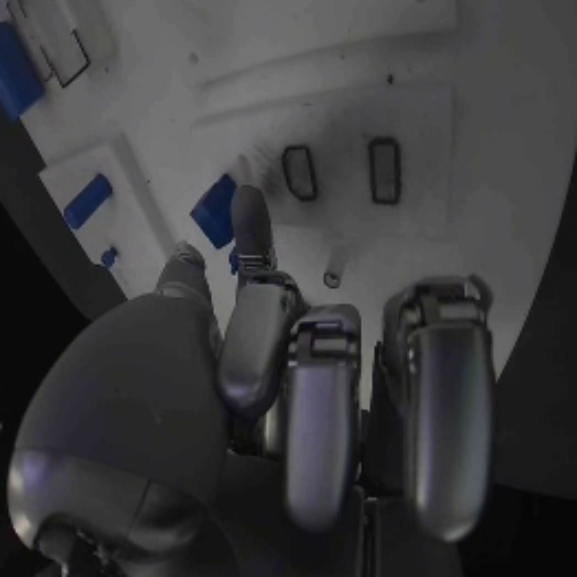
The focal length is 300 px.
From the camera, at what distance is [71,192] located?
22.4cm

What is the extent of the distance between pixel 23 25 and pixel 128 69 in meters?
0.092

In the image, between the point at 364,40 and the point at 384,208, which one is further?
the point at 384,208

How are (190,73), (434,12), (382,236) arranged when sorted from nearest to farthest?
(434,12) → (190,73) → (382,236)

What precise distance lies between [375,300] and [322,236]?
46mm

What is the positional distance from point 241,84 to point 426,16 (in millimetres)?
82

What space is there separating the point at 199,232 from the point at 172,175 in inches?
1.57

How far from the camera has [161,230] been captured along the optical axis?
8.59 inches

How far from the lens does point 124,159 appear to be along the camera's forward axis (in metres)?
0.178

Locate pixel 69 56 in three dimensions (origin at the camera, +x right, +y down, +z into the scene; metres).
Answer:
(-0.114, -0.105, 0.116)

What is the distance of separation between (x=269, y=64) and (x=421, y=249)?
0.323ft

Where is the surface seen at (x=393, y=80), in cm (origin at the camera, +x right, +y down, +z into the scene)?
(4.2, -6.1, 10.2)

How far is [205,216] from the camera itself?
14.0 cm

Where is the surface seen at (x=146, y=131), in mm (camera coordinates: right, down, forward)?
(-86, -81, 165)

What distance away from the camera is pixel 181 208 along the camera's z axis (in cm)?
20.0

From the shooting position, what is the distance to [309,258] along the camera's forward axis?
0.182 metres

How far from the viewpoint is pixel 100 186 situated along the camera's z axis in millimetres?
186

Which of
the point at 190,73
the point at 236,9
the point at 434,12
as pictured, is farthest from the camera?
the point at 190,73

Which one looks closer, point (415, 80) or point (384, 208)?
point (415, 80)

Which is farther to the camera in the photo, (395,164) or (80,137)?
(80,137)

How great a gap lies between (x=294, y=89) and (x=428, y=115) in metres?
0.055

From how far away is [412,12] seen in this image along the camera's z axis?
0.256 feet

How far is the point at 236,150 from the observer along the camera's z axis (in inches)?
5.56
